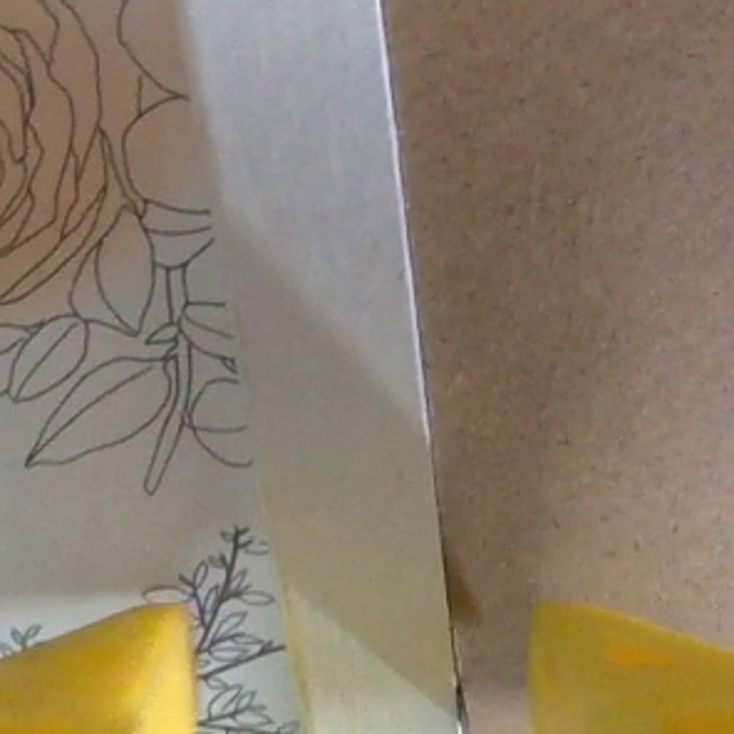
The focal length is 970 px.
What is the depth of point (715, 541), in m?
0.102
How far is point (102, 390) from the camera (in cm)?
9.8
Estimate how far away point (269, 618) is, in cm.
10.6
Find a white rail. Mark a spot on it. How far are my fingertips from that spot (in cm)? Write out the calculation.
Where the fingertips would meet: pixel (364, 650), depth ≈ 9.4 cm
White rail: pixel (288, 197), depth ≈ 8.6 cm
Ahead = object depth − fingertip depth = 8.6 − 9.4 = -0.8 cm
Right of the fingertips ≈ -0.7 cm
Down from the fingertips ≈ -4.3 cm
Total distance = √(ahead² + right² + down²) = √((-0.8)² + (-0.7)² + (-4.3)²) = 4.4 cm
